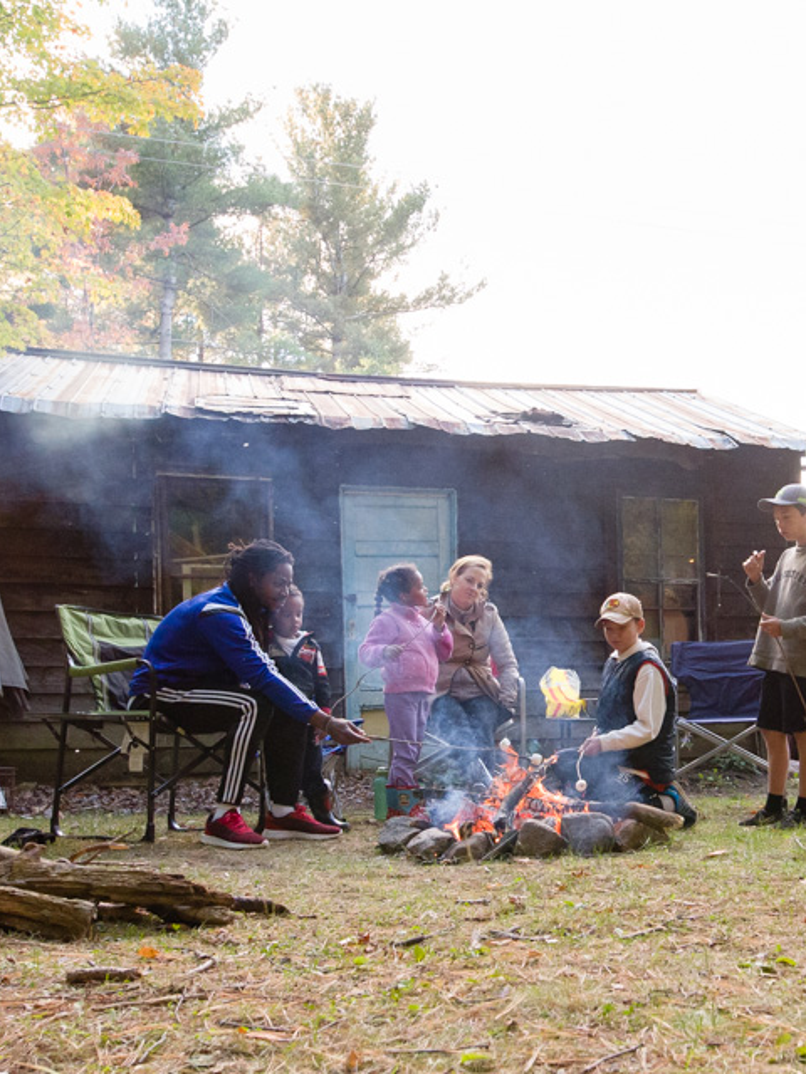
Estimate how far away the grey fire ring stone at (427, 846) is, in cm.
436.7
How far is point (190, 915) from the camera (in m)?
3.012
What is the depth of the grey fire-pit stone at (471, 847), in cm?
431.2
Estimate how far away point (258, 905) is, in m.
3.195
